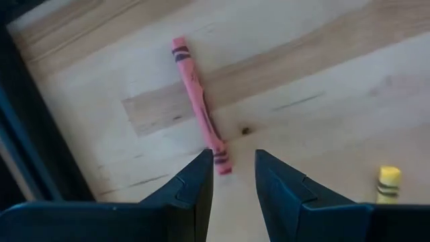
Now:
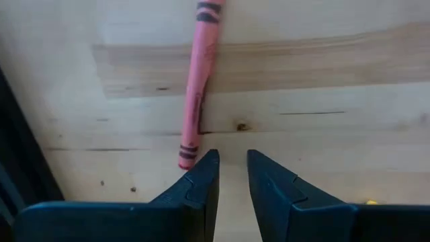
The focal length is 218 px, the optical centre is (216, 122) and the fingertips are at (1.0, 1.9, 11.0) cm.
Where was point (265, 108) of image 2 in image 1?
[259, 109]
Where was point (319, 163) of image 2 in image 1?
[322, 142]
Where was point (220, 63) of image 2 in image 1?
[212, 86]
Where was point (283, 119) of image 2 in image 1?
[277, 114]
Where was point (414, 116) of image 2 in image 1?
[380, 80]
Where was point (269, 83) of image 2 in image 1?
[254, 89]
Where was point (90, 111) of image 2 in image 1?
[128, 151]
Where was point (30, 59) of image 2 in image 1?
[82, 122]
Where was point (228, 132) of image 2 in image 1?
[238, 137]
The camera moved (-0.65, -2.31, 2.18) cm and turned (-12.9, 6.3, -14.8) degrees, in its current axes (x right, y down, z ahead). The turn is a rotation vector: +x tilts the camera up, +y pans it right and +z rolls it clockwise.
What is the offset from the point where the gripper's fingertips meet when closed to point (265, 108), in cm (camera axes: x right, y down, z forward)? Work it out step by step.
Match in image 1: (259, 109)
Lens distortion: small
With the camera's turn undone = (259, 109) rotated by (12.9, -6.3, 14.8) degrees = (244, 68)
Shift in y = 68 - 108 = -40 px
Pixels from centre = 68 - 122 = -54 px
Depth = (focal length · move down - pixels from centre · move ahead) / shift = (218 · (-2.31) - (-54) · 2.18) / (-40) = (-503.58 - (-117.72)) / (-40) = -385.86 / (-40) = 9.6 cm
Right of the camera = (x - centre x) · depth / focal length = (265 - 216) · 9.6 / 218 = 2.2 cm
Down from the camera = (y - centre y) · depth / focal length = (108 - 122) · 9.6 / 218 = -0.6 cm
Offset = (right, down, depth) - fingertips = (2.2, -0.6, 9.6) - (1.0, 1.9, 11.0) = (1.2, -2.5, -1.4) cm
Between the fingers? no
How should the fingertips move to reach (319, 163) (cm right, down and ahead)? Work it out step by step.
Match in image 1: (322, 142)
Lens distortion: small
With the camera's turn undone = (322, 142) rotated by (12.9, -6.3, 14.8) degrees = (291, 116)
Shift in y = 116 - 163 = -47 px
Pixels from centre = 116 - 122 = -6 px
Depth = (focal length · move down - pixels from centre · move ahead) / shift = (218 · (-2.31) - (-6) · 2.18) / (-47) = (-503.58 - (-13.08)) / (-47) = -490.5 / (-47) = 10.4 cm
Right of the camera = (x - centre x) · depth / focal length = (319 - 216) · 10.4 / 218 = 4.9 cm
Down from the camera = (y - centre y) · depth / focal length = (163 - 122) · 10.4 / 218 = 2.0 cm
Offset = (right, down, depth) - fingertips = (4.9, 2.0, 10.4) - (1.0, 1.9, 11.0) = (3.9, 0.1, -0.6) cm
Between the fingers? maybe
